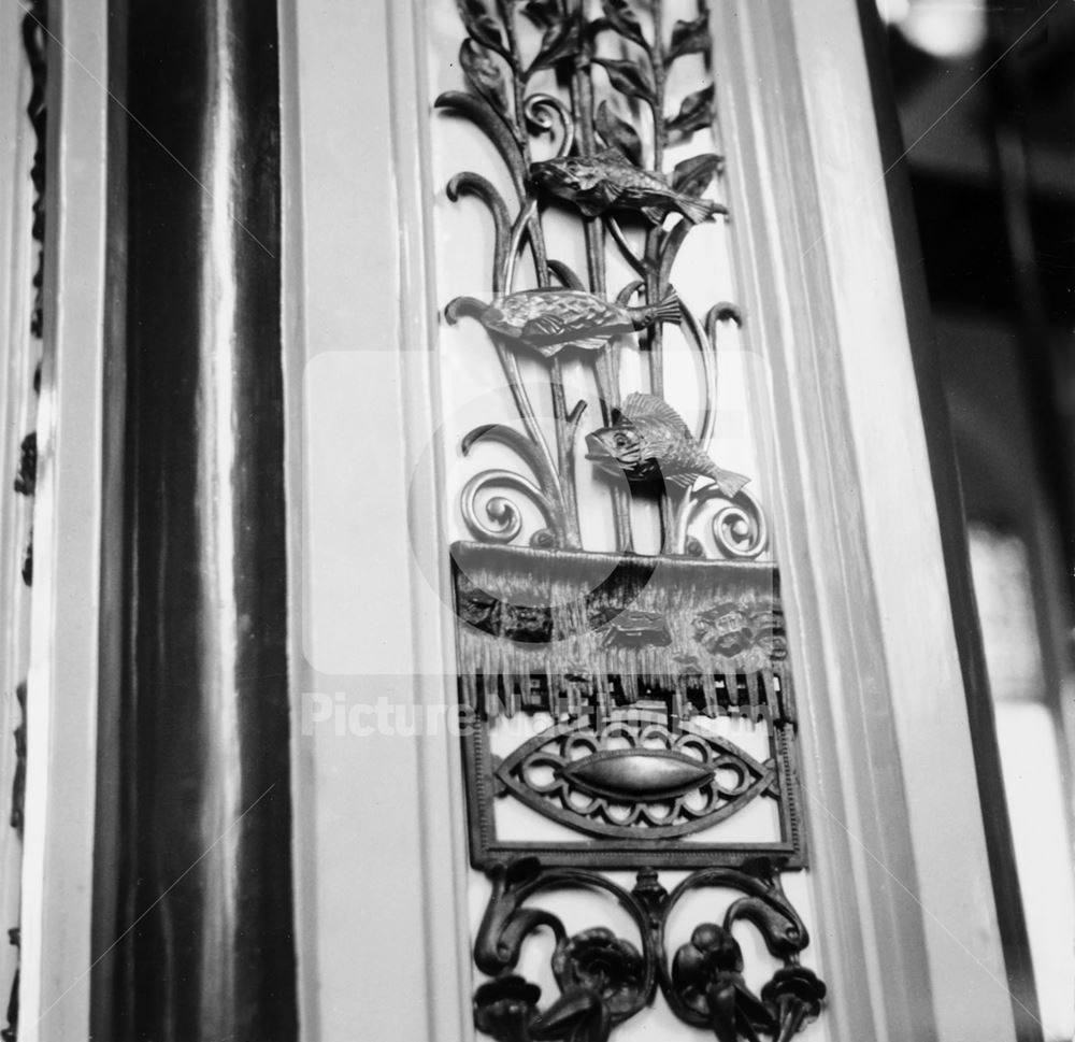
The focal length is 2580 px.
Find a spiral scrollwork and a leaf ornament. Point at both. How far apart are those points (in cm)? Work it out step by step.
Spiral scrollwork: at (501, 507), depth ≈ 184.6 cm
Leaf ornament: at (484, 75), depth ≈ 196.7 cm
Difference across the image ≈ 33.0 cm
Depth difference = 196.7 - 184.6 = 12.1 cm
Straight-line distance = √(difference across the image² + depth difference²) = √(33.0² + 12.1²) = 35.1 cm
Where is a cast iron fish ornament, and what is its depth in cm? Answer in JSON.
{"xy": [563, 317], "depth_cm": 189.7}
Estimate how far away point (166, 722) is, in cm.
170.6
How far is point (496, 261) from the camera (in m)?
1.912
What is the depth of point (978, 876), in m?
1.810
